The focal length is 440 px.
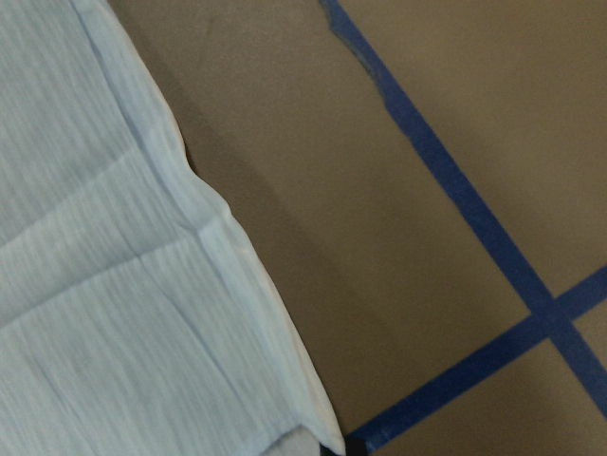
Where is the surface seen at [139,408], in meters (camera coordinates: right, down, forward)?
(-0.065, 0.072, 0.172)

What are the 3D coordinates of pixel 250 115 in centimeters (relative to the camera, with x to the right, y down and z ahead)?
(-2.2, -4.6, 18.3)

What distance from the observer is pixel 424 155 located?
0.569 ft

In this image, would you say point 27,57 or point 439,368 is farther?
point 27,57

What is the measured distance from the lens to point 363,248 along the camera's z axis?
17.2 cm

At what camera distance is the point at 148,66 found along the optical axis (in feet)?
0.624

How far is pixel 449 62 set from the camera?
177mm

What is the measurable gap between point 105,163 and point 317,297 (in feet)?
0.345

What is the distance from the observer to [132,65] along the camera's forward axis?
188 millimetres

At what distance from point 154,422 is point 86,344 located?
0.135ft

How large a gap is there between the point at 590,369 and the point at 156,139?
0.620 ft

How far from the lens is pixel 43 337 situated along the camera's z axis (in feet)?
0.582

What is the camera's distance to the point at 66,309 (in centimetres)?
17.8

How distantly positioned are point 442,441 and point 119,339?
130mm

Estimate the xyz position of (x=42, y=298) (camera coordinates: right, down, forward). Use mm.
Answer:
(-108, 30, 180)

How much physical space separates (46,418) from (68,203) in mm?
86

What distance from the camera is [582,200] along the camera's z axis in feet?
0.542

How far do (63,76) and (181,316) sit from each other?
118mm

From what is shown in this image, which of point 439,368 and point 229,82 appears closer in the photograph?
point 439,368

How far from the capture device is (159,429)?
17.1 cm

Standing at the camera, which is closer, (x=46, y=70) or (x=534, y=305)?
(x=534, y=305)
